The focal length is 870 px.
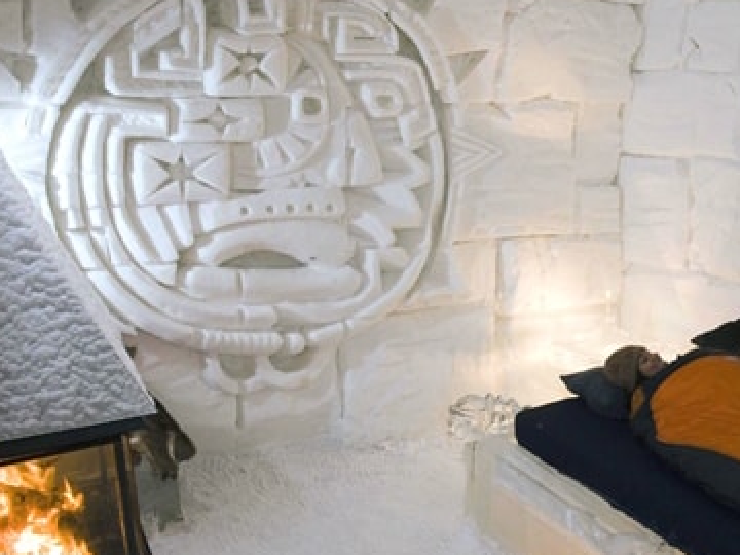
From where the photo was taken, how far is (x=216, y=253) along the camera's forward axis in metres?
3.28

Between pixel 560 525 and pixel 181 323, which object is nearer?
pixel 560 525

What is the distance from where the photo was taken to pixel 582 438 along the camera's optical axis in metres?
2.57

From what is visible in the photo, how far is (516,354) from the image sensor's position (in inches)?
156

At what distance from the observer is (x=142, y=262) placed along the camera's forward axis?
3.19 m

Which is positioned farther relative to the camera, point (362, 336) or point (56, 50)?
point (362, 336)

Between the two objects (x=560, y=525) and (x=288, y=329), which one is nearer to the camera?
(x=560, y=525)

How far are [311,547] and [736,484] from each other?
55.9 inches

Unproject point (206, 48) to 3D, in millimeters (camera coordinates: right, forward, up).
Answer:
(-548, 3150, 783)

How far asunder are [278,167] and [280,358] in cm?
77

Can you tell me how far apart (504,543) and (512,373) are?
1312mm

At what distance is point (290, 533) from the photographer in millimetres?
2966

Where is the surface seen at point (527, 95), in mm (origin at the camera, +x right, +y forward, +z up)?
(683, 3739, 778)

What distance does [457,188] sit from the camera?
3610 mm

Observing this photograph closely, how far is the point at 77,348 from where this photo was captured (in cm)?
165

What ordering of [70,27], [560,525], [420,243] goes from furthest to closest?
[420,243] → [70,27] → [560,525]

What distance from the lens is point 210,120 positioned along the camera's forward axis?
321 centimetres

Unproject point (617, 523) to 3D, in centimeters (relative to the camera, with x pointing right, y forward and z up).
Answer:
(67, 226, -67)

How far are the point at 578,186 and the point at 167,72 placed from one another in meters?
1.87

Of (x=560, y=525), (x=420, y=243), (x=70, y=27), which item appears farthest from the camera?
(x=420, y=243)

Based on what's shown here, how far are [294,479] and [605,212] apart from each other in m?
1.90

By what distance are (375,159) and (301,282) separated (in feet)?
1.82

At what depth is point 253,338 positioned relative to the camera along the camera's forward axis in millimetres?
3352
